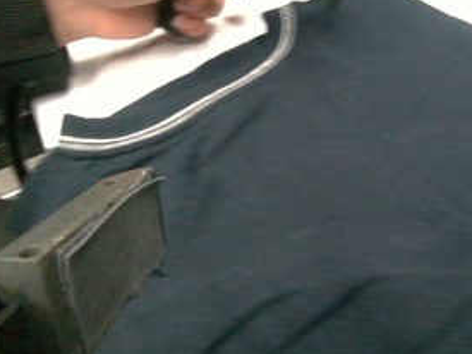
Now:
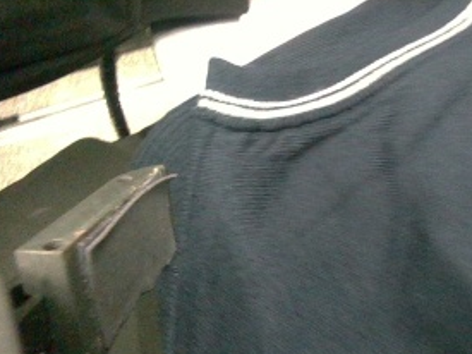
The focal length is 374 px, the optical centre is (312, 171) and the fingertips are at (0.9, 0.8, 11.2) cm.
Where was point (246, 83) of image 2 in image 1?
[91, 128]
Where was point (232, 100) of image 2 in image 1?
[79, 140]
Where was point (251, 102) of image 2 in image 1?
[94, 140]
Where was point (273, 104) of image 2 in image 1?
[111, 140]
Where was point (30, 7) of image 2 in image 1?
out of view
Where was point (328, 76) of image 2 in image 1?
[155, 117]
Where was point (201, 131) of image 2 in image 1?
[53, 163]
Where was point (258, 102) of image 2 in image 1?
[100, 139]
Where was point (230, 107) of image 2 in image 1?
[78, 145]
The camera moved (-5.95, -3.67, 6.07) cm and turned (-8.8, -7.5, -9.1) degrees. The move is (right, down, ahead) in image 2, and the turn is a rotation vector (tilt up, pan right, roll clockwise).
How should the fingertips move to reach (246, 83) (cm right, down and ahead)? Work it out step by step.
Match in image 1: (91, 128)
Lens distortion: small
Without the rotation = (91, 128) rotated by (8.8, 7.5, 9.1) degrees = (160, 43)
Disparity in x = 160 − 246 = -86 px
Pixels from centre = 160 − 312 = -152 px
Depth = (focal length × move right − pixels from centre × move ahead) / disparity = (374 × (-5.95) − (-152) × 6.07) / (-86) = (-2225.3 − (-922.64)) / (-86) = -1302.66 / (-86) = 15.1 cm
Right of the camera = (x − centre x) × depth / focal length = (246 − 312) × 15.1 / 374 = -2.7 cm
Down from the camera = (y − centre y) × depth / focal length = (83 − 171) × 15.1 / 374 = -3.6 cm
Offset = (right, down, depth) − fingertips = (-2.7, -3.6, 15.1) − (0.9, 0.8, 11.2) = (-3.6, -4.4, 3.9) cm
Would the fingertips close on that exact spot? no
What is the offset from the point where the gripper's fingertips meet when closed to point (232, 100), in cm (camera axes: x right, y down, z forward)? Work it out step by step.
Match in image 1: (79, 140)
Lens distortion: small
Without the rotation = (79, 140) rotated by (8.8, 7.5, 9.1) degrees = (148, 54)
Disparity in x = 148 − 232 = -84 px
Pixels from centre = 148 − 312 = -164 px
Depth = (focal length × move right − pixels from centre × move ahead) / disparity = (374 × (-5.95) − (-164) × 6.07) / (-84) = (-2225.3 − (-995.48)) / (-84) = -1229.82 / (-84) = 14.6 cm
Right of the camera = (x − centre x) × depth / focal length = (232 − 312) × 14.6 / 374 = -3.1 cm
Down from the camera = (y − centre y) × depth / focal length = (100 − 171) × 14.6 / 374 = -2.8 cm
Offset = (right, down, depth) − fingertips = (-3.1, -2.8, 14.6) − (0.9, 0.8, 11.2) = (-4.0, -3.6, 3.4) cm
Would the fingertips close on that exact spot? no
